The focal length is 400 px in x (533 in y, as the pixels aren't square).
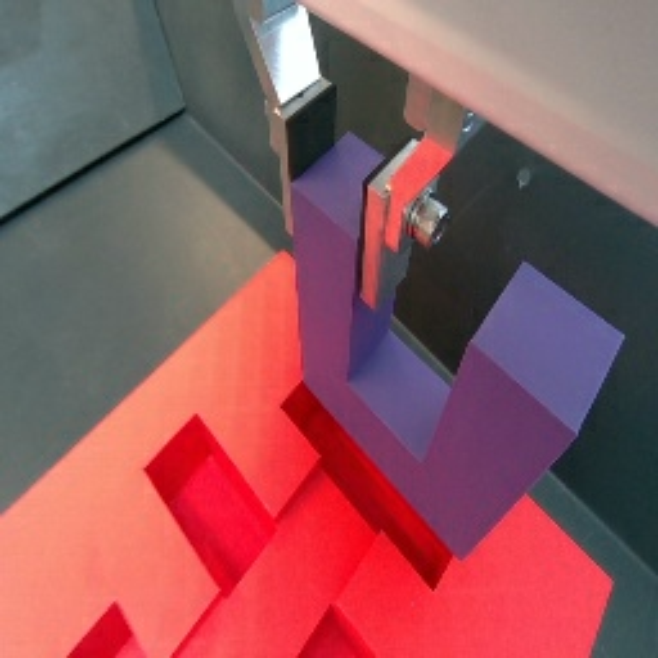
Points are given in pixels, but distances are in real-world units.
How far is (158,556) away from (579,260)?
9.91 inches

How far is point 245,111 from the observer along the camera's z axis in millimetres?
353

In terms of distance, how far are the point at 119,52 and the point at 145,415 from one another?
1.002 ft

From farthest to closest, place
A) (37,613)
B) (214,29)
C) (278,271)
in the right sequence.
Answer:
(214,29)
(278,271)
(37,613)

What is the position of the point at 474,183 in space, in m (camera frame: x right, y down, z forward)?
(0.096, -0.069, 0.252)

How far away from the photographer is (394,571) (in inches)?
7.46

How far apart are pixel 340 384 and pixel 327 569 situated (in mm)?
71

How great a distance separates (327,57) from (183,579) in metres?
0.266

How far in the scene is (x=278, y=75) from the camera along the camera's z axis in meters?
0.124

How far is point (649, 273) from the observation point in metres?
0.204

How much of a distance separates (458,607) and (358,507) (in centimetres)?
7.3

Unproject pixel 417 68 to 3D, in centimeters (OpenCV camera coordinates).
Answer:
(1.9, -3.8, 7.7)

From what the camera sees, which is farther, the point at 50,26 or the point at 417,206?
the point at 50,26

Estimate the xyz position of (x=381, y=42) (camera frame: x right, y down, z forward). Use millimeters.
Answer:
(12, -43, 79)

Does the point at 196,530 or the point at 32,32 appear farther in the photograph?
the point at 32,32

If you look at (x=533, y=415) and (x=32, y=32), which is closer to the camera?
(x=533, y=415)

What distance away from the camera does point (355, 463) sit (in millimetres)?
254

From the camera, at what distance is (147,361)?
291mm

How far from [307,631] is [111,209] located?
1.014ft

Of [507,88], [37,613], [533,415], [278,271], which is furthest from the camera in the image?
[278,271]

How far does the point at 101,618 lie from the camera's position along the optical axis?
17.5cm

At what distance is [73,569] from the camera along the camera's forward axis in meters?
0.182

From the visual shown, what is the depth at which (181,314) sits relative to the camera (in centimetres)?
31.1
